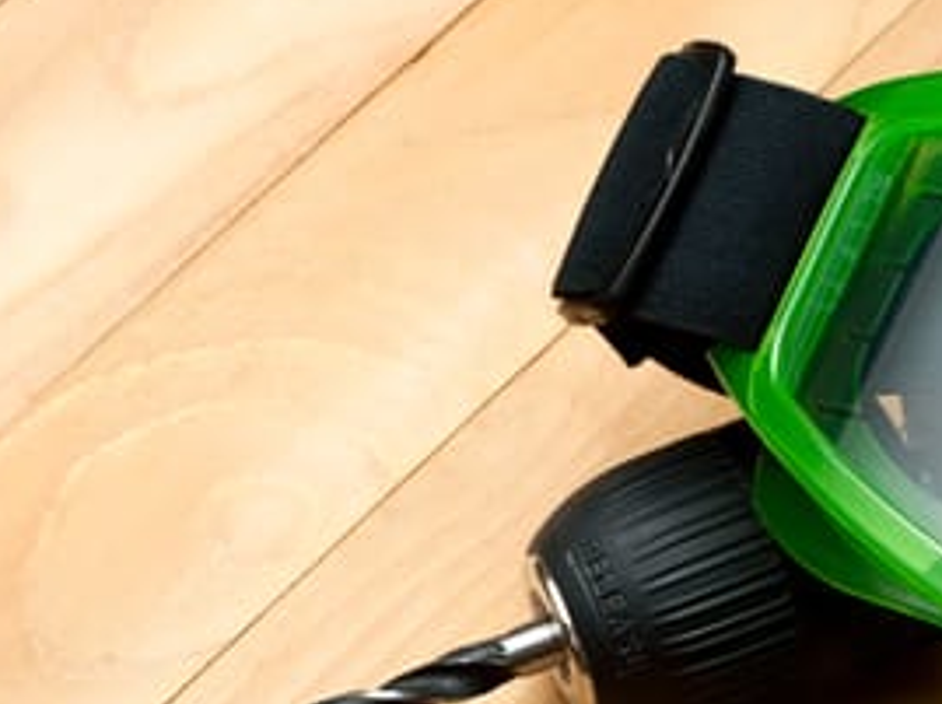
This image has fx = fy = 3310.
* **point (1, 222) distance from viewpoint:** 53.4 centimetres
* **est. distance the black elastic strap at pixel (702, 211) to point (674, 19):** 9.4 centimetres
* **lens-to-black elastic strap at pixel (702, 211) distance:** 44.9 centimetres
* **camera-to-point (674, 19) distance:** 53.4 centimetres
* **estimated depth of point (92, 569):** 52.0 centimetres
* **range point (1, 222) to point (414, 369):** 7.2 centimetres
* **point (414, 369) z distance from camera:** 52.4 centimetres
